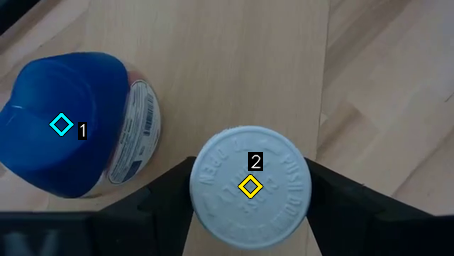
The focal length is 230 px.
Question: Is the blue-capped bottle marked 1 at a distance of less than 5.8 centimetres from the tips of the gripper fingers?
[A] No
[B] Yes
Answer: A

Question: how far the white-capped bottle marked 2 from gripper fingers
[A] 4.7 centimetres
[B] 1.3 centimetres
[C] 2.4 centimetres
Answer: C

